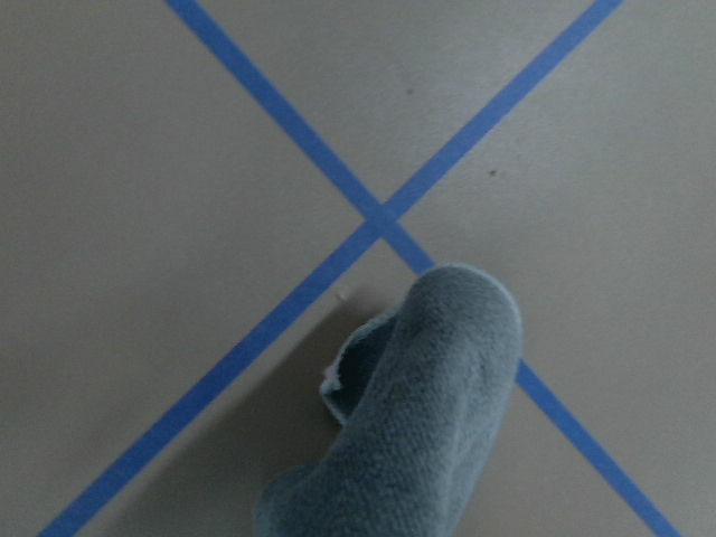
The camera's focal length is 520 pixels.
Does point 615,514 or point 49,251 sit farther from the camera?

point 615,514

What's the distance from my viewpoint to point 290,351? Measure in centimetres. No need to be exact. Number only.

22

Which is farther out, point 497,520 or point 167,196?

point 497,520

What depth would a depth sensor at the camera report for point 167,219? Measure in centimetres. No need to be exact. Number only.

21

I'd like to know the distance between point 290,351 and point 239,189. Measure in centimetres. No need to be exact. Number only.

7

